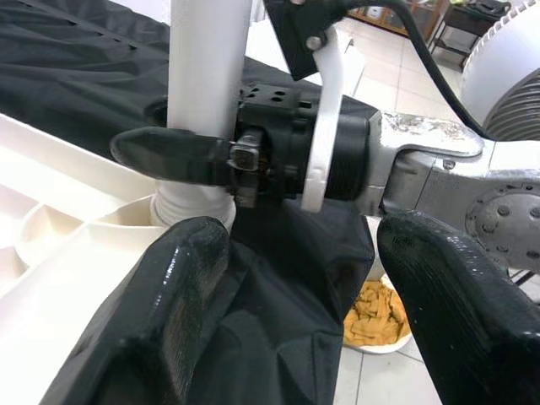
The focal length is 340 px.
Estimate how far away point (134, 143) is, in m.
0.157
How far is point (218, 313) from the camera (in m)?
0.180
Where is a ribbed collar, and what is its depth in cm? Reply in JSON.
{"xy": [189, 203], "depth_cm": 18.2}
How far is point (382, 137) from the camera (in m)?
0.163
